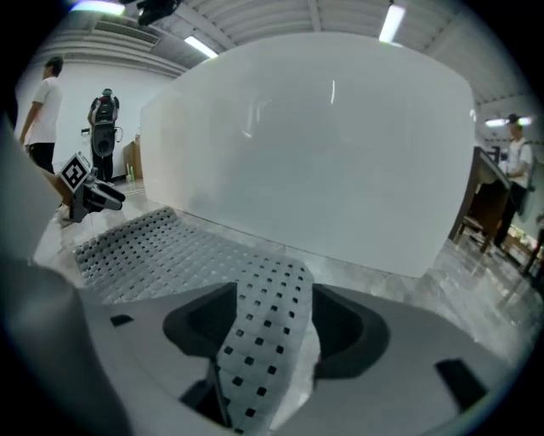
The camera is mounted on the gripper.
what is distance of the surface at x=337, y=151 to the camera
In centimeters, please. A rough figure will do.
38 centimeters.
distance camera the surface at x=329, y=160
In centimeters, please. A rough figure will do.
39 centimeters.
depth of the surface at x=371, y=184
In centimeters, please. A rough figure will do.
38 centimeters.
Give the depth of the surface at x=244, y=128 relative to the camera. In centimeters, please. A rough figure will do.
43 centimeters.
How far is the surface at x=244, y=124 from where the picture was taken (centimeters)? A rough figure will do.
42 centimeters.
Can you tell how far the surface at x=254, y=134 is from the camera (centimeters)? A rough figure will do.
43 centimeters.
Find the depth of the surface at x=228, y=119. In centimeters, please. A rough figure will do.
43 centimeters.
